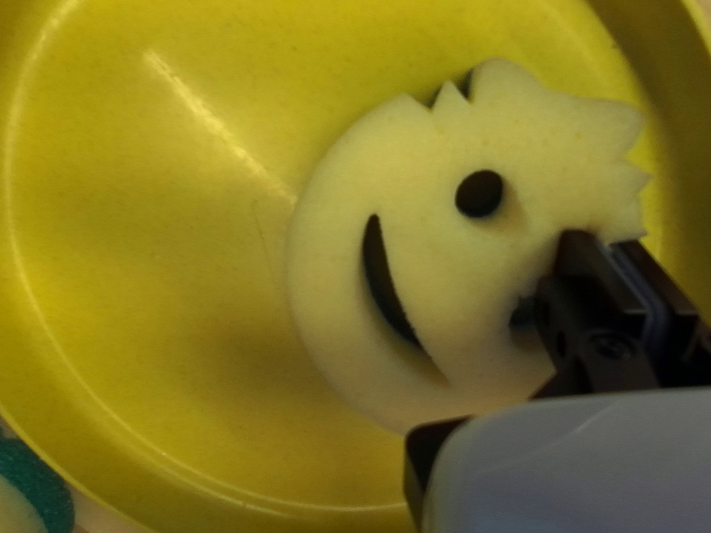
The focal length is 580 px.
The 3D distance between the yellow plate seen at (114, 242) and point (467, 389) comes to 129 mm.
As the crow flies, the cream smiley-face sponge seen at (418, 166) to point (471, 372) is 62 mm.
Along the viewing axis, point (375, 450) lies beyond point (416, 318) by 61 mm.
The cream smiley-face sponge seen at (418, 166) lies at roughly 158 mm from the camera.
